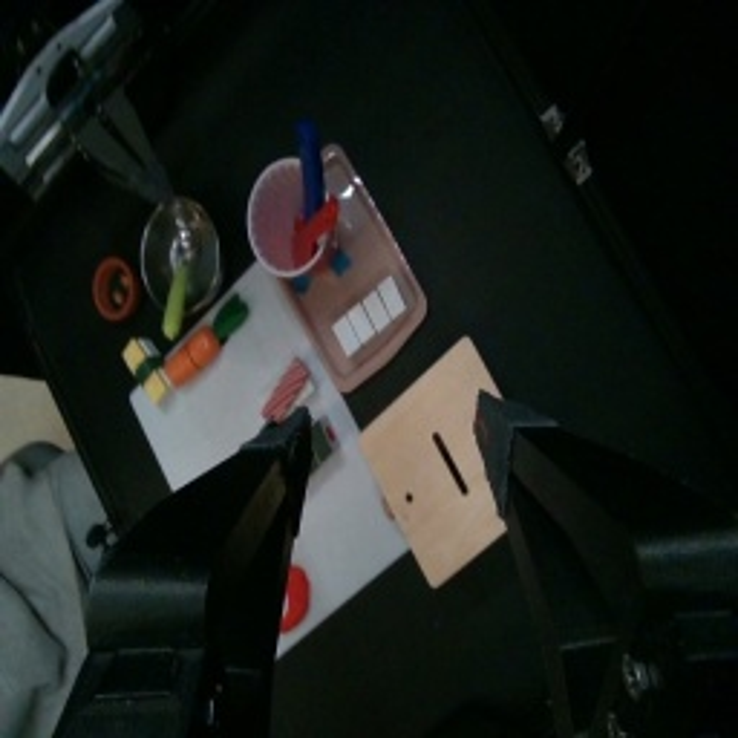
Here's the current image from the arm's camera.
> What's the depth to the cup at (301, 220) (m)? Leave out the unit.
0.556
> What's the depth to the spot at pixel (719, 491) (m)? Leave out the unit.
0.512
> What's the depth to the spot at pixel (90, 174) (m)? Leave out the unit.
0.684
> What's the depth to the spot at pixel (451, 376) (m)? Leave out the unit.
0.474
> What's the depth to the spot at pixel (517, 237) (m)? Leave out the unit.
0.555
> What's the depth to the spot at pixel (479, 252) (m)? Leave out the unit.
0.565
